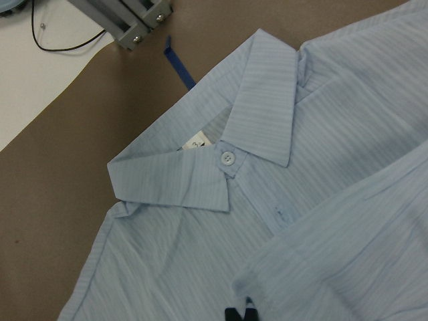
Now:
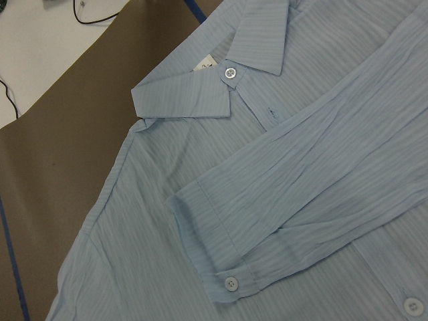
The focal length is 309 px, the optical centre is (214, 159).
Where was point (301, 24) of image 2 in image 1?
[311, 107]
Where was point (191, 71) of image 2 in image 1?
[180, 149]
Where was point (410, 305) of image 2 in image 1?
out of view
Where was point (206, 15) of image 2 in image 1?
[195, 80]
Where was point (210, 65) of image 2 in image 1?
[203, 144]
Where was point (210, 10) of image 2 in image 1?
[200, 75]
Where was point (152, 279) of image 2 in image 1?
out of view
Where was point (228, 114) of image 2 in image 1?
[226, 209]
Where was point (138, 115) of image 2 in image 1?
[117, 197]
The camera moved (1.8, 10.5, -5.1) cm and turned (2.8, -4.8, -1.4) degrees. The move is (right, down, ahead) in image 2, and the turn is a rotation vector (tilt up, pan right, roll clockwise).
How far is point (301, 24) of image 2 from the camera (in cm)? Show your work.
In image 1: (311, 107)
Lens distortion: small
With the camera's turn undone = (311, 107) rotated by (-2.8, 4.8, 1.4) degrees = (341, 124)
Disparity in y = 124 - 24 = 100 px
Pixels from centre = 124 - 159 = -35 px
Depth = (focal length × move down - pixels from centre × move ahead) / disparity = (309 × 10.5 - (-35) × (-5.1)) / 100 = (3244.5 - 178.5) / 100 = 3066 / 100 = 30.7 cm
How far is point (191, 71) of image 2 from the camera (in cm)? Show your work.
In image 1: (180, 149)
Lens distortion: small
With the camera's turn undone = (180, 149) rotated by (-2.8, 4.8, 1.4) degrees = (206, 164)
Disparity in y = 164 - 71 = 93 px
Pixels from centre = 164 - 159 = 5 px
Depth = (focal length × move down - pixels from centre × move ahead) / disparity = (309 × 10.5 - 5 × (-5.1)) / 93 = (3244.5 - (-25.5)) / 93 = 3270 / 93 = 35.2 cm
